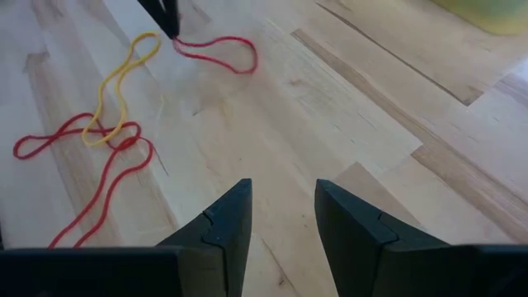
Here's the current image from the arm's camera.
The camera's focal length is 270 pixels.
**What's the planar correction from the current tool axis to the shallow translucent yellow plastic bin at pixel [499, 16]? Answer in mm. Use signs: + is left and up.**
(-183, 79)

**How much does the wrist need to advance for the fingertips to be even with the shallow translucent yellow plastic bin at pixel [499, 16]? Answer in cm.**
14.8

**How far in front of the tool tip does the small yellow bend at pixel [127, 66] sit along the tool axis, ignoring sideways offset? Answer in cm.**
20.7

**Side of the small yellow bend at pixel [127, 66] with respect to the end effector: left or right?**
left

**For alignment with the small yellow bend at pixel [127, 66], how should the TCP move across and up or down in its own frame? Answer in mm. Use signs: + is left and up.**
(158, 36)

